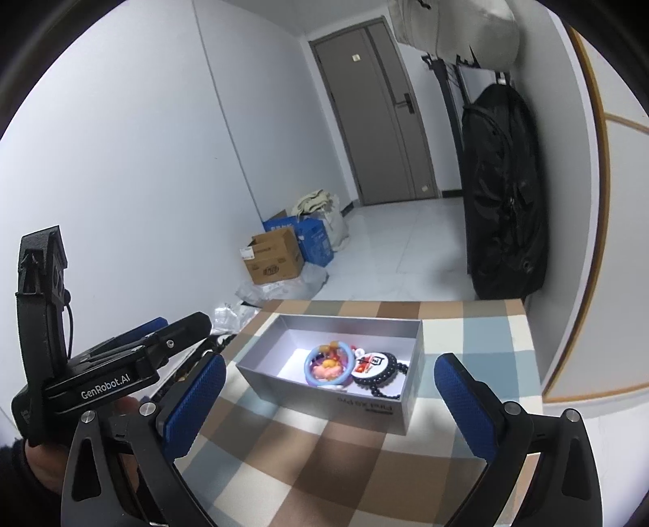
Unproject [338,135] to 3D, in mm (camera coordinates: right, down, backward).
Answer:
(75, -1476, -2211)

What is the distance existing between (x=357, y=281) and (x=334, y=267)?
253 mm

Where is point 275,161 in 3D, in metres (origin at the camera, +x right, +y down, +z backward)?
(-0.379, -0.813, -1.519)

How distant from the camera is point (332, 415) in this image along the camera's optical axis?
0.214 metres

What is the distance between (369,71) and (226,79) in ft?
4.611

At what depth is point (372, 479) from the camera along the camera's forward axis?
0.159m

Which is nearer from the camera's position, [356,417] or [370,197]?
[356,417]

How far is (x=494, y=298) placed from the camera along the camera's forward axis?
1.438 feet

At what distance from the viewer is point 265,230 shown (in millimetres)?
1444

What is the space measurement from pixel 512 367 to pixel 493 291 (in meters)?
0.281

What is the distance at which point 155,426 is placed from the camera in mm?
53

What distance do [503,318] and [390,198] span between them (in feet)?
7.765

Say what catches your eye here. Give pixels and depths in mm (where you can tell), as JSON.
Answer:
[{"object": "black bead bracelet", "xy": [382, 375]}, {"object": "grey box", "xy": [409, 388], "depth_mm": 186}]

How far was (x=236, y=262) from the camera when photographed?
125.6 cm

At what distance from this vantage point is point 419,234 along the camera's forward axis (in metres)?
1.576

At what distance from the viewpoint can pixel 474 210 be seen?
0.398 m

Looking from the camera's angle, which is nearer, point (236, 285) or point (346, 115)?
point (236, 285)

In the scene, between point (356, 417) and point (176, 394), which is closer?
point (176, 394)
